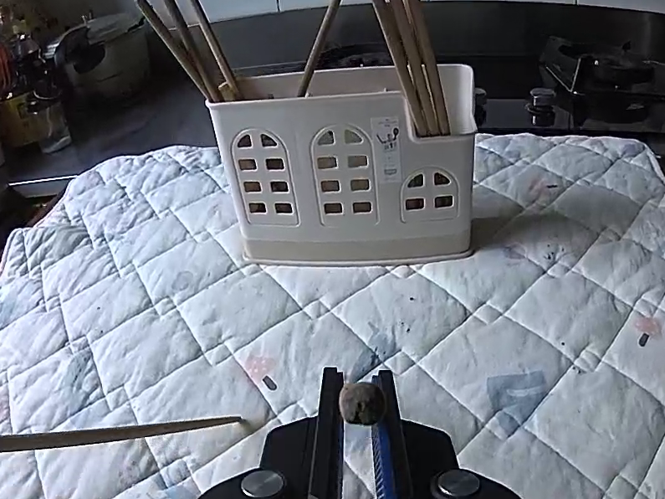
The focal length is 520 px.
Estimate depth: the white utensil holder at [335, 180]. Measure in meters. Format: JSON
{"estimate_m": 0.378}
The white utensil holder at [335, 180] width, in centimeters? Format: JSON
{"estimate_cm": 18.7}
